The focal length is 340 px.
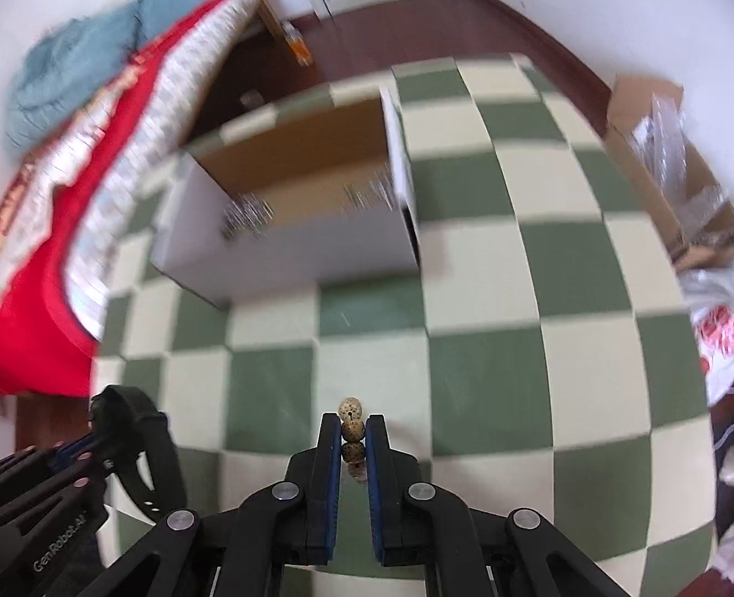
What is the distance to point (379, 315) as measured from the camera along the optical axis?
22.2 centimetres

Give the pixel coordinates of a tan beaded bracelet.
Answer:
(351, 431)

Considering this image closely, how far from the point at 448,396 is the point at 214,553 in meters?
0.159

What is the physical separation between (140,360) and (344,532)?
0.239 metres

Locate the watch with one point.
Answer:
(145, 426)

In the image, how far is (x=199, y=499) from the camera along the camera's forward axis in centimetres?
20.0

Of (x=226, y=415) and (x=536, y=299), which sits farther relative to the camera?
(x=226, y=415)

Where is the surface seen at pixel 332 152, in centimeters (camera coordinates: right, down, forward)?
(-2.8, -12.4, 26.7)

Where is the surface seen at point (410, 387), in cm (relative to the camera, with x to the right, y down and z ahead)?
(2.6, 5.3, 19.9)

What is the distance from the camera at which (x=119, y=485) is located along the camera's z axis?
0.221 meters

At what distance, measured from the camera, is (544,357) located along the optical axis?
18.4 centimetres

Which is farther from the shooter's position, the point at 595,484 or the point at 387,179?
the point at 387,179

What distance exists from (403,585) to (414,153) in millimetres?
320

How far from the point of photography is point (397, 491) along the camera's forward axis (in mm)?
75

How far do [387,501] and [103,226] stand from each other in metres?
0.526

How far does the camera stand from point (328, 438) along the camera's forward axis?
99 mm

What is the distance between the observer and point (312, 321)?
0.765 feet

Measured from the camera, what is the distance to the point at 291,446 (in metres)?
0.202

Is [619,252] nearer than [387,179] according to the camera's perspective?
Yes
